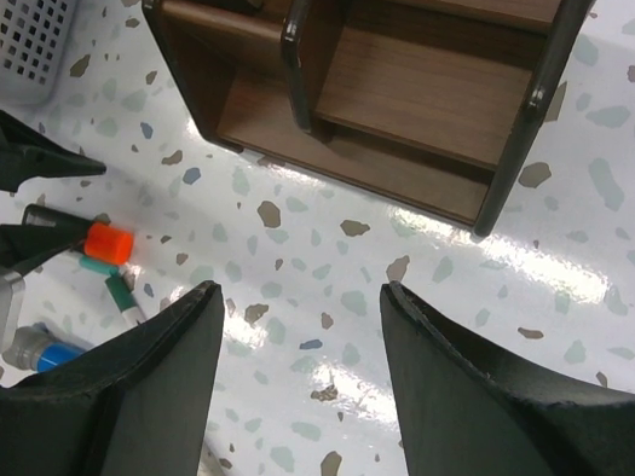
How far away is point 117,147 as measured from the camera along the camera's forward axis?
379 millimetres

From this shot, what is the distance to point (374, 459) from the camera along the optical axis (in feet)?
1.018

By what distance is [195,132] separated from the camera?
0.360 metres

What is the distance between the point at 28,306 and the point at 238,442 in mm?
218

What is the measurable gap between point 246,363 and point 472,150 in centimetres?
21.4

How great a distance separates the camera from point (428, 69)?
225 millimetres

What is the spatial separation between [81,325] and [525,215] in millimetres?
341

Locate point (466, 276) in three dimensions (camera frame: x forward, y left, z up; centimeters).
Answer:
(30.0, -9.3, -2.4)

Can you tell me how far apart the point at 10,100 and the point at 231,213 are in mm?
206

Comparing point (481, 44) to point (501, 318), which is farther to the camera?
point (501, 318)

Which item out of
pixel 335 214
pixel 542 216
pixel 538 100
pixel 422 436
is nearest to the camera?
pixel 422 436

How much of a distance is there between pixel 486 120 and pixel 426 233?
0.104m

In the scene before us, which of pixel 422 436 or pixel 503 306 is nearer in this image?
pixel 422 436

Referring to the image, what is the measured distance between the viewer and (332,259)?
1.067 ft

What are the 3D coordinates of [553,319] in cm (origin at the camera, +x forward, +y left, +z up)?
(28.5, -14.0, -4.8)

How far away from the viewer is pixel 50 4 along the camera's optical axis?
358 mm

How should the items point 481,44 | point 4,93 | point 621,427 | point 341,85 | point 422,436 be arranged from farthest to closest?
point 4,93 → point 341,85 → point 481,44 → point 422,436 → point 621,427

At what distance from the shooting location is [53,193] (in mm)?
395

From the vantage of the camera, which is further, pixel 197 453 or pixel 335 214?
pixel 335 214

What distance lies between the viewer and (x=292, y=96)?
0.227 metres

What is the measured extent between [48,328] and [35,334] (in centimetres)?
1.9

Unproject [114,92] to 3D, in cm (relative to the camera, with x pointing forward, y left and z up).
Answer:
(38.3, 16.7, 12.0)

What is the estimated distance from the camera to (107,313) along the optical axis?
374mm
